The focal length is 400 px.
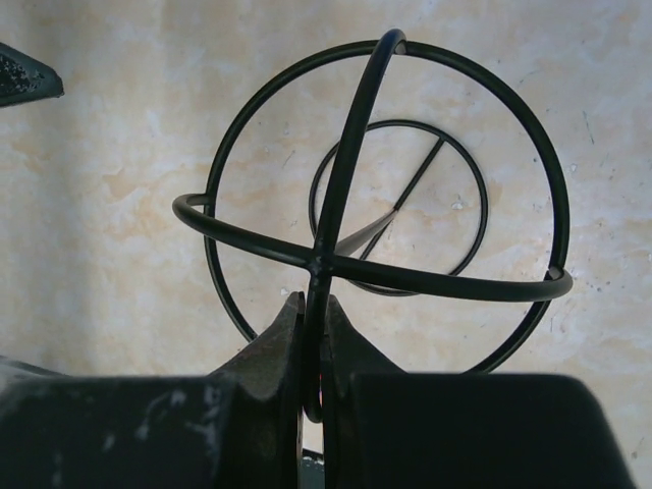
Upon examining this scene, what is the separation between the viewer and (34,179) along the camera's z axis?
0.430 meters

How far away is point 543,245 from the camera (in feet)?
0.987

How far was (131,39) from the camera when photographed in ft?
1.183

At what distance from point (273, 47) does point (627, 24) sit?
9.84 inches

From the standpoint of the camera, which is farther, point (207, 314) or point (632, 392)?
point (207, 314)

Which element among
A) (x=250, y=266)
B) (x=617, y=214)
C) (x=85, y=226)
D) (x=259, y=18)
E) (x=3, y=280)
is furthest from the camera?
(x=3, y=280)

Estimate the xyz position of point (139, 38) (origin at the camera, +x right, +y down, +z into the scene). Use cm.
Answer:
(-17.0, -19.0, 35.8)

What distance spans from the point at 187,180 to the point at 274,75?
12.6 centimetres

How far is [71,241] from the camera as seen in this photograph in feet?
1.421

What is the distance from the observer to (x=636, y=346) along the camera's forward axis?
298 millimetres

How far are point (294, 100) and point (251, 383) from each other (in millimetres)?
298

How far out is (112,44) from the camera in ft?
1.205

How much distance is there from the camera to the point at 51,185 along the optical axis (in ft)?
1.393

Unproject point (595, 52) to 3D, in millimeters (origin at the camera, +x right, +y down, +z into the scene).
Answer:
(182, -132, 266)

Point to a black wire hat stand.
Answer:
[376, 265]

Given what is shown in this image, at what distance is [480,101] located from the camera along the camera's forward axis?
11.50 inches

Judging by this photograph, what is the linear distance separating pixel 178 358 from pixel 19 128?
0.297 metres

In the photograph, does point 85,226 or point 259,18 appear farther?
point 85,226
